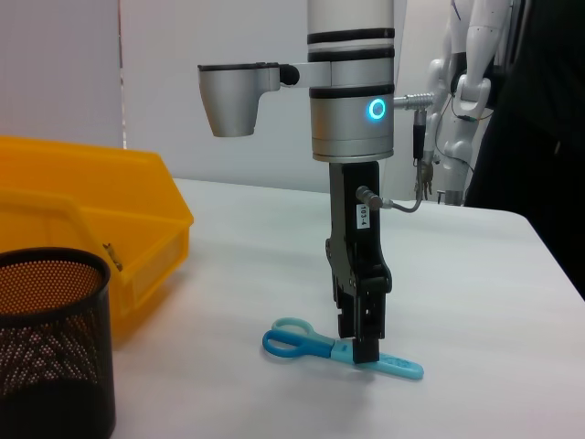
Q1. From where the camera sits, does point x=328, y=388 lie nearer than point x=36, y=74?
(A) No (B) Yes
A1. (B) Yes

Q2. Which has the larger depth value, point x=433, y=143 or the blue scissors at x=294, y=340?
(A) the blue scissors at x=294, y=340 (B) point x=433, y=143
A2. (B) point x=433, y=143

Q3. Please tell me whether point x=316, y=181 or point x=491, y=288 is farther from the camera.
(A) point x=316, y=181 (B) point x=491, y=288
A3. (A) point x=316, y=181

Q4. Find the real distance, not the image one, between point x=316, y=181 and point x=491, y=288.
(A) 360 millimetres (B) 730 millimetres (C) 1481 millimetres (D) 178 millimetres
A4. (A) 360 millimetres

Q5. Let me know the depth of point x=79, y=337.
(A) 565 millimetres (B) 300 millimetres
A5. (B) 300 millimetres

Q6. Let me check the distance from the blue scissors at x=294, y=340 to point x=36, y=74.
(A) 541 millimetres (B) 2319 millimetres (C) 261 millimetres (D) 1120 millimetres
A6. (A) 541 millimetres

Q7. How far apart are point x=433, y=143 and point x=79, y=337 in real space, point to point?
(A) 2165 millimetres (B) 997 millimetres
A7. (A) 2165 millimetres

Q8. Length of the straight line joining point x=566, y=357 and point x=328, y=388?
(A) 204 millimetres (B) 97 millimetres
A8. (A) 204 millimetres

